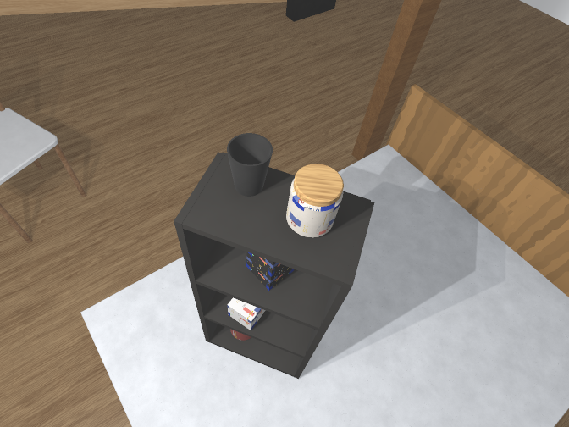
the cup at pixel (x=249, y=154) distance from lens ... 25.1in
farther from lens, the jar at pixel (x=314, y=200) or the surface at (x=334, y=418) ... the surface at (x=334, y=418)
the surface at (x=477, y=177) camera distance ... 56.4in
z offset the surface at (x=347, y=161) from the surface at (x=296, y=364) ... 57.1in
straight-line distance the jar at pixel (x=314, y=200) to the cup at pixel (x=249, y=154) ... 6.7in
